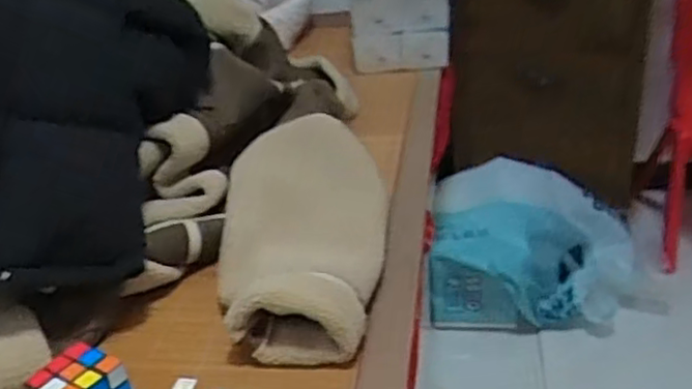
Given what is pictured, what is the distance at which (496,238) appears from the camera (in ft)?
4.75

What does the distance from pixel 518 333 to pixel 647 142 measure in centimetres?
51.3

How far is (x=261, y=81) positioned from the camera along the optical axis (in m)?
1.12

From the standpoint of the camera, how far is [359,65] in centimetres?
141.8

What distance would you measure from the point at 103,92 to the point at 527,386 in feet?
2.89

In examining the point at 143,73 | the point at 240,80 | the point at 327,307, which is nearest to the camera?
the point at 327,307

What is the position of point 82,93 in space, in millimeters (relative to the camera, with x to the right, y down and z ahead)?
(-337, -129, 919)

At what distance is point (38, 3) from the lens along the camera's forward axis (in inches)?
33.69

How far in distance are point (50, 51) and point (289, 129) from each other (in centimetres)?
30.6

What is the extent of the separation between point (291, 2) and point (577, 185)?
30.31 inches

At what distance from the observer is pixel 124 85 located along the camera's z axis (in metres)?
0.92

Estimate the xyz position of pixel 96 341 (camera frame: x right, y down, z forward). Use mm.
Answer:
(-258, 153, 745)

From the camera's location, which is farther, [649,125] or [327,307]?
[649,125]

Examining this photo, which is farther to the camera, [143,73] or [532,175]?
[532,175]

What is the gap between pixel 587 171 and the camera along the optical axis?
1.64 metres

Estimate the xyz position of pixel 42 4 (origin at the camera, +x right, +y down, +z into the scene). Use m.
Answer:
(-0.360, -0.226, 0.855)

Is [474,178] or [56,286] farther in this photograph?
[474,178]

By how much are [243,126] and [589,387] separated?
2.572ft

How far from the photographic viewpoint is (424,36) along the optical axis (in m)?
1.39

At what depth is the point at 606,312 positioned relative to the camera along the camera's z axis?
1.39 m

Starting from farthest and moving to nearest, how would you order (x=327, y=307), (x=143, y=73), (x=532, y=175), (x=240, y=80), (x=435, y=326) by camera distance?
1. (x=532, y=175)
2. (x=435, y=326)
3. (x=240, y=80)
4. (x=143, y=73)
5. (x=327, y=307)

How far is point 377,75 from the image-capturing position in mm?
1426

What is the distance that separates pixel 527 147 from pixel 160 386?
1.10m
